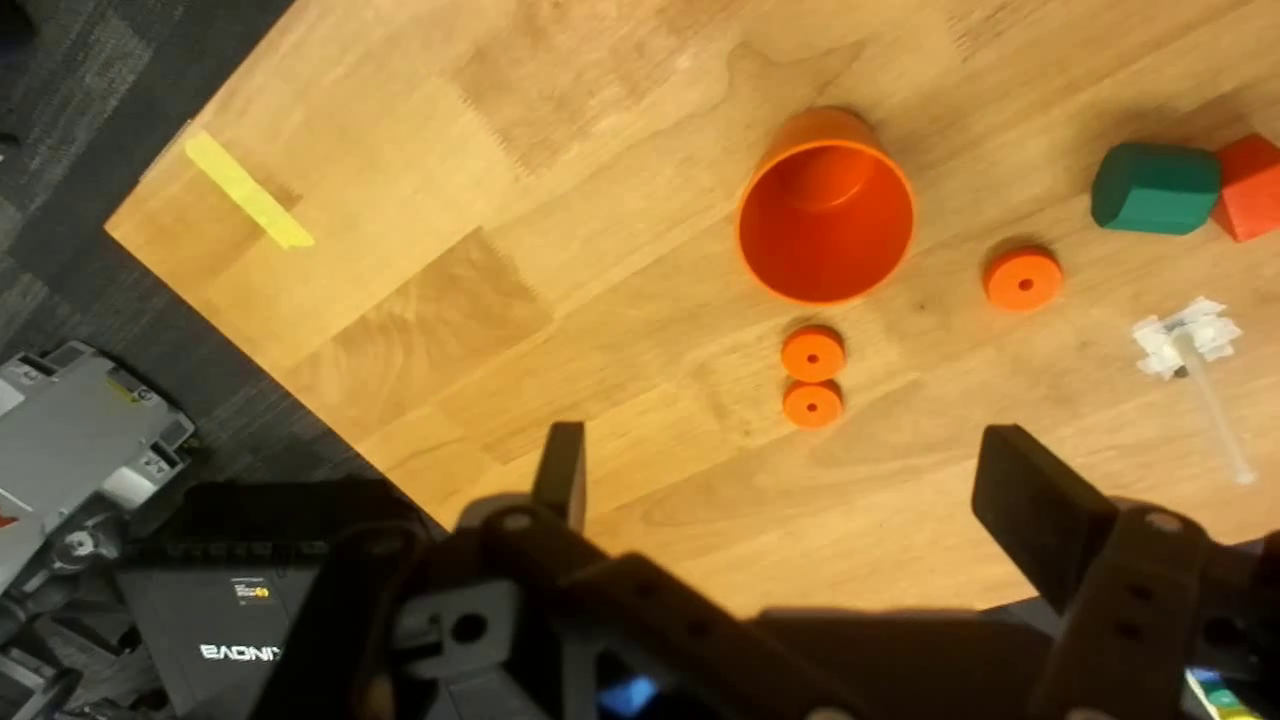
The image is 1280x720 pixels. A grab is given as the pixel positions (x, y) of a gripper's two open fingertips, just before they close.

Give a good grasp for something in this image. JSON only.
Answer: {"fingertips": [[733, 171], [911, 154]]}

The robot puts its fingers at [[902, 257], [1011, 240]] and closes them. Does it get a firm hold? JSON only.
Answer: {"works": false, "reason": "misses"}

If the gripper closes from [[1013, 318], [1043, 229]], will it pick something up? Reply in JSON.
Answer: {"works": true}

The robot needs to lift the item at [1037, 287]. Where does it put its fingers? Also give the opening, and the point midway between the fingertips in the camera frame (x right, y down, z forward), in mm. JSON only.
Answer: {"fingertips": [[965, 297], [1078, 250]], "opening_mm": 59, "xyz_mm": [205, -49, 400]}

